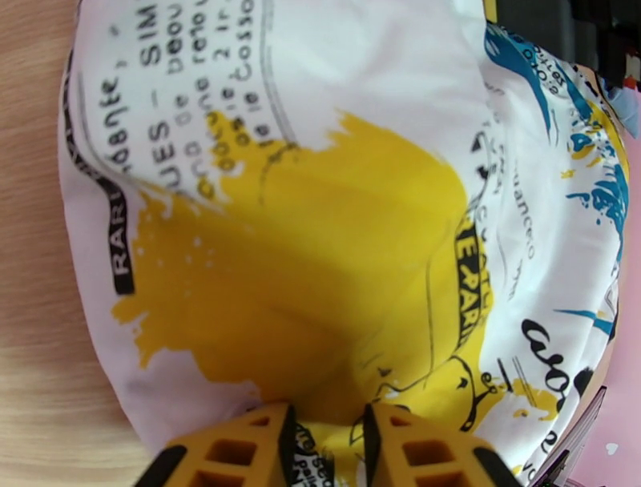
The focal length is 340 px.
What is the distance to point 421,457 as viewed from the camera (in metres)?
0.072

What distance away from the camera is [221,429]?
71 mm

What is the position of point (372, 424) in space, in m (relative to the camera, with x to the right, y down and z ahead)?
(0.013, 0.046, 0.080)

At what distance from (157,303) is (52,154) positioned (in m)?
0.054

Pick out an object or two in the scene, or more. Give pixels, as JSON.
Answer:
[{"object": "printed cloth", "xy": [320, 240]}]

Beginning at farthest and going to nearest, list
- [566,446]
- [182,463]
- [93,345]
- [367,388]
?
[566,446], [367,388], [93,345], [182,463]

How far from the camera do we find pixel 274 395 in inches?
3.60

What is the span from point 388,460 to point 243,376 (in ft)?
0.148

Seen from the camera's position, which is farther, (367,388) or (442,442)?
(367,388)

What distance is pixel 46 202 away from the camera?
0.222ft

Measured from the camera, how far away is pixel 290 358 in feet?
0.290

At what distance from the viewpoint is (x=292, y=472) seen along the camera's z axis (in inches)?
3.40

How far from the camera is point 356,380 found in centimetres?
9.7

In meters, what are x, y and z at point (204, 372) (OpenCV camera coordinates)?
(-0.032, 0.033, 0.082)

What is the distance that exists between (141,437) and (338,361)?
0.225 ft

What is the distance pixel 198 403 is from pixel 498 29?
186mm

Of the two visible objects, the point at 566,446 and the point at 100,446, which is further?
the point at 566,446

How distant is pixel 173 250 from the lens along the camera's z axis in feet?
0.240
